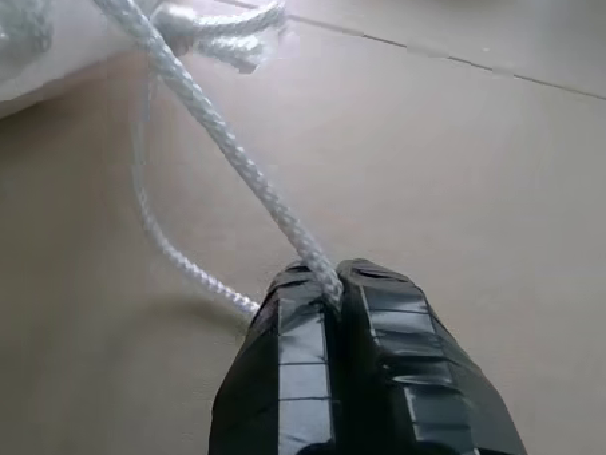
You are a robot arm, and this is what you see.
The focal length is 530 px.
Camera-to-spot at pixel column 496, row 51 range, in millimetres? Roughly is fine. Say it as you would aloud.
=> Two hundred seventeen millimetres.
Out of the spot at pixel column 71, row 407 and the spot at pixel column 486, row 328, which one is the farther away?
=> The spot at pixel column 486, row 328.
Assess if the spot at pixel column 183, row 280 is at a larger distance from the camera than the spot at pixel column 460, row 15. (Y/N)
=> N.
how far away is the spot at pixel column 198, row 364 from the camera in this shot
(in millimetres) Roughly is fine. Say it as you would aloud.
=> One hundred millimetres.
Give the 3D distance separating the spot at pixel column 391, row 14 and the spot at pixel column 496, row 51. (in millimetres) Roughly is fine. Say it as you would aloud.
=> Forty-six millimetres.
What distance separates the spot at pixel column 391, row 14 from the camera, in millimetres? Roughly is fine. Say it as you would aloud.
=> Two hundred twenty-four millimetres.
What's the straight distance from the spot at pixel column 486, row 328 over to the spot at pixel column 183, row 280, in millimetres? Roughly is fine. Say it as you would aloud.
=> Sixty-six millimetres.
